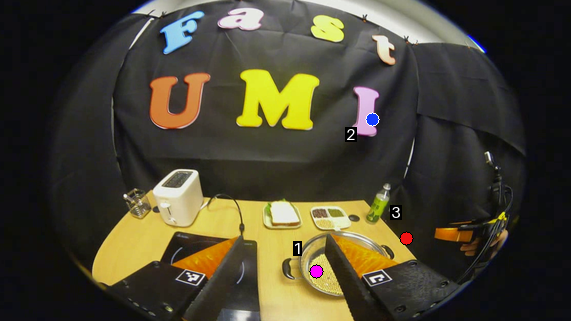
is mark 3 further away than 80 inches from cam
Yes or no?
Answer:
no
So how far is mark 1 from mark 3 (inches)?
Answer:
About 38.2 inches.
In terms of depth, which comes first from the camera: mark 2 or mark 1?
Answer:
Mark 1 is nearer the lens.
